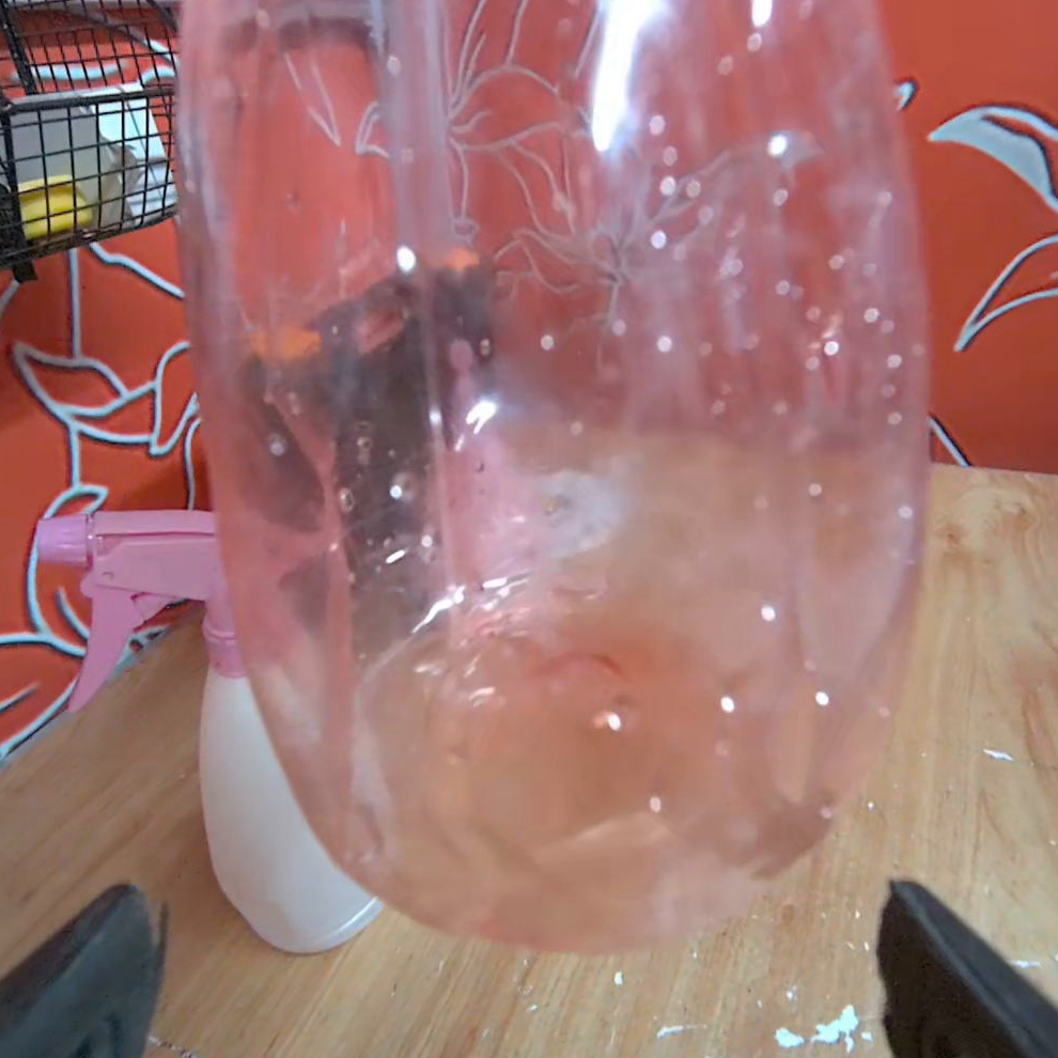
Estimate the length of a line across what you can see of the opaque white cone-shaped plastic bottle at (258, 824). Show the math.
Real size ≈ 11.1 cm
Edge pixels: (200, 727), (332, 947)
Size in the image = √((332 − 200)² + (947 − 727)²) = 257 px
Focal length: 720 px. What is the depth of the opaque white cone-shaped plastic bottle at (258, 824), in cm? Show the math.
Distance from the camera = focal length × real size / size in the image = 720 × 11.1 / 257 = 31.1 cm
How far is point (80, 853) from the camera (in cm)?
37.4
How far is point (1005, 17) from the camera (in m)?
0.518
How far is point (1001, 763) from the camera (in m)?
0.355
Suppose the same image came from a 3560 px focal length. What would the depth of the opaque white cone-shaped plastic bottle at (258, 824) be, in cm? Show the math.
Distance from the camera = focal length × real size / size in the image = 3560 × 11.1 / 257 = 153.8 cm
